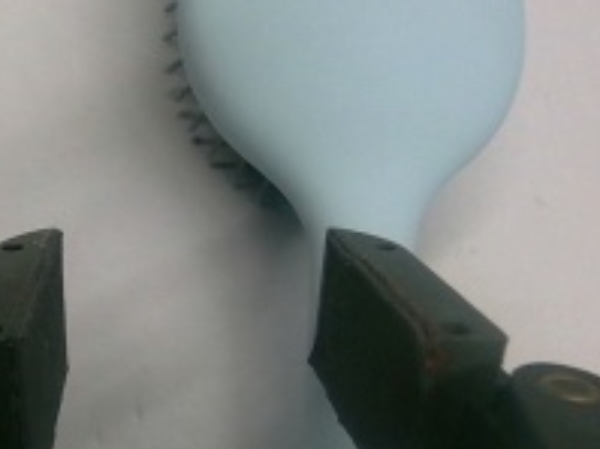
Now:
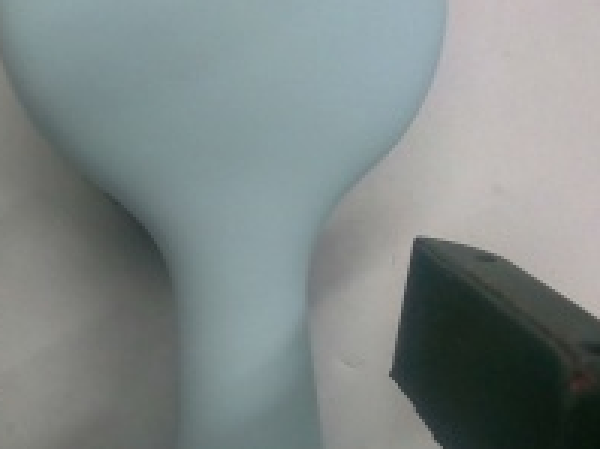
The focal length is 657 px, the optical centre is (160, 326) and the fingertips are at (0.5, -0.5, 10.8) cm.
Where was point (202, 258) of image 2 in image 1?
[336, 225]
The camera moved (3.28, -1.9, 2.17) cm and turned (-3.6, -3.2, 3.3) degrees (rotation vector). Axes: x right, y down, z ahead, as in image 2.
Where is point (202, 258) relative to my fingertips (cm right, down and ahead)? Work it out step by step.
Same point in image 1: (336, 225)
Lens distortion: small
Corrected for the turn = (336, 225) rotated by (3.6, 3.2, -3.3) degrees = (371, 169)
Parallax in x = 371 − 202 = 169 px
Pixels from centre = 371 − 160 = 211 px
Depth = (focal length × move right − pixels from centre × move ahead) ÷ parallax = (657 × 3.28 − 211 × 2.17) ÷ 169 = (2154.96 − 457.87) ÷ 169 = 1697.09 ÷ 169 = 10.0 cm
Right of the camera = (x − centre x) × depth ÷ focal length = (202 − 160) × 10.0 ÷ 657 = 0.6 cm
Down from the camera = (y − centre y) × depth ÷ focal length = (258 − 326) × 10.0 ÷ 657 = -1.0 cm
From the fingertips = (right, down, depth) − fingertips = (0.6, -1.0, 10.0) − (0.5, -0.5, 10.8) = (0.1, -0.5, -0.8) cm
Would closing now pinch that exact spot? yes
